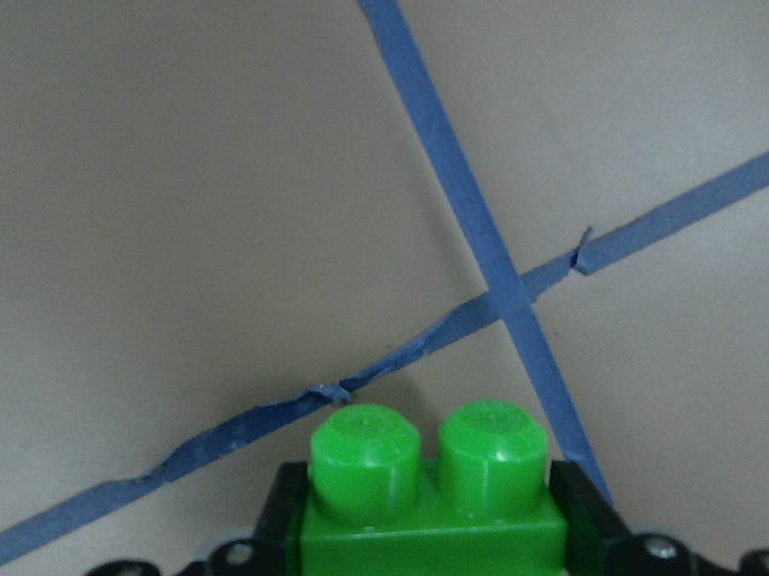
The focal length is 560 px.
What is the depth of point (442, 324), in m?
0.176
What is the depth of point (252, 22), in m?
0.150
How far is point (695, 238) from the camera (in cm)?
18.0
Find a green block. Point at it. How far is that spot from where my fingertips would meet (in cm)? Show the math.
Where the fingertips would meet: at (428, 488), depth ≈ 16.0 cm
Green block: at (474, 510), depth ≈ 13.3 cm
Ahead = object depth - fingertip depth = 13.3 - 16.0 = -2.7 cm
Right of the fingertips ≈ 0.9 cm
Down from the fingertips ≈ -0.5 cm
Total distance = √(ahead² + right² + down²) = √((-2.7)² + 0.9² + (-0.5)²) = 2.9 cm
